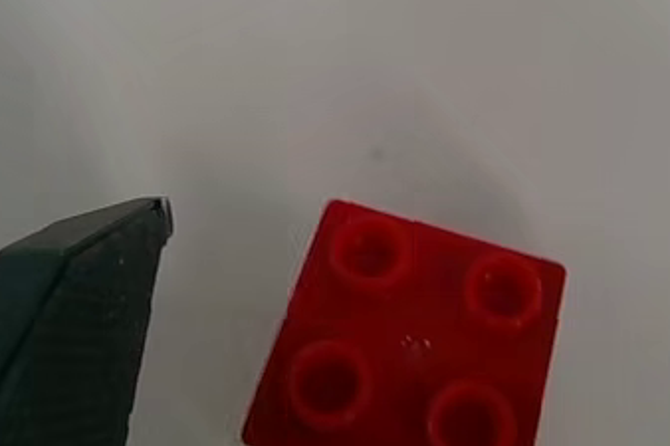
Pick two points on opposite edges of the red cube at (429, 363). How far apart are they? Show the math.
Actual size ≈ 3.4 cm
Opposite edges: (284, 318), (542, 398)
Apparent size = √((542 - 284)² + (398 - 318)²) = 270 px
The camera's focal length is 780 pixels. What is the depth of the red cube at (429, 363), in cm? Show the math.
Depth = focal length · actual size / apparent size = 780 · 3.4 / 270 = 9.8 cm
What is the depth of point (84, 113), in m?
0.153
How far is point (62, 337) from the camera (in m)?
0.071
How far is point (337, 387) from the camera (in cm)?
9.7
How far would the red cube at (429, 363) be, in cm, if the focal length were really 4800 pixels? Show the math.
Depth = focal length · actual size / apparent size = 4800 · 3.4 / 270 = 60.4 cm
